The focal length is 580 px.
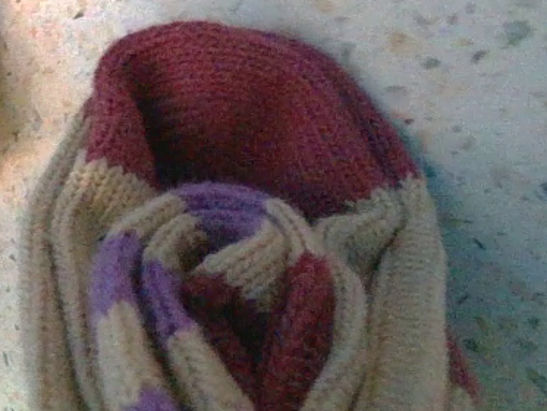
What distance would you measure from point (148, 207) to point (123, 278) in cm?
1.0

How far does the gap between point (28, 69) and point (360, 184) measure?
90 mm

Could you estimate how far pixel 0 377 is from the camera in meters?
0.172

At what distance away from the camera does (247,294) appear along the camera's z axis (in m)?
0.067

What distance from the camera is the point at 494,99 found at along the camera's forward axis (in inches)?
2.95

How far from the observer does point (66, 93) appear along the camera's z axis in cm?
12.3

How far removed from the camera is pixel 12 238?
14.9cm

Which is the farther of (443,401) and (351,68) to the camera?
(351,68)

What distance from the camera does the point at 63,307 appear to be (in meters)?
0.062

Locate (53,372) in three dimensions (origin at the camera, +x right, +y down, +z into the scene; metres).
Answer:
(-0.022, 0.017, 0.057)

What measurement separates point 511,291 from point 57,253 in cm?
5.9

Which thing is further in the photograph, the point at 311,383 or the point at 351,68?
the point at 351,68

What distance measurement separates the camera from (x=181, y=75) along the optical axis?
0.259 feet

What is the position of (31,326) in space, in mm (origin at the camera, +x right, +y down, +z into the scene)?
(-25, 13, 60)

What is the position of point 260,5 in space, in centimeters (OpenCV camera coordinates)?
(-0.2, -3.2, 9.1)

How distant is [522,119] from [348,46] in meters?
0.027

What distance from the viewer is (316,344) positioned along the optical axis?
0.213 ft

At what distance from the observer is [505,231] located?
78 mm

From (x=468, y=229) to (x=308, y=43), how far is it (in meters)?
0.037

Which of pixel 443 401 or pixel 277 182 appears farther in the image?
pixel 277 182
